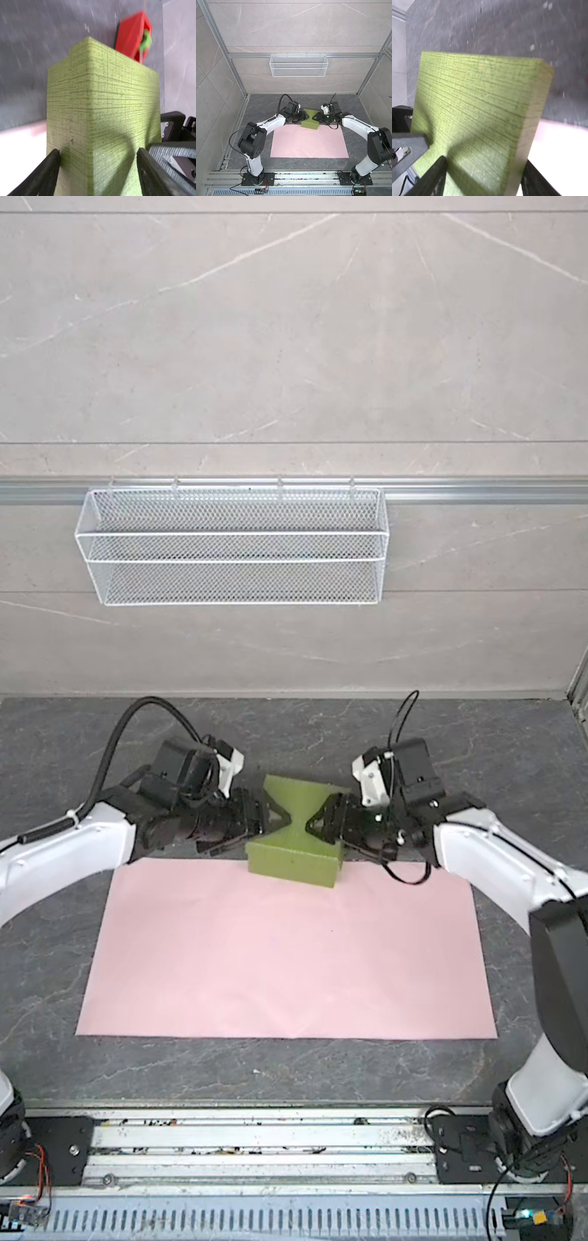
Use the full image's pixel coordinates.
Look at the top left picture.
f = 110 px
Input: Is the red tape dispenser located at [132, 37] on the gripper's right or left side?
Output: Going by the photo, right.
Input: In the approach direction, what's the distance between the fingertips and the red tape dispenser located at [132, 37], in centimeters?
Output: 19.4 cm in the pointing direction.
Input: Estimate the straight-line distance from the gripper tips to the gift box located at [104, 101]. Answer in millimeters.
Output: Looks like 52 mm.
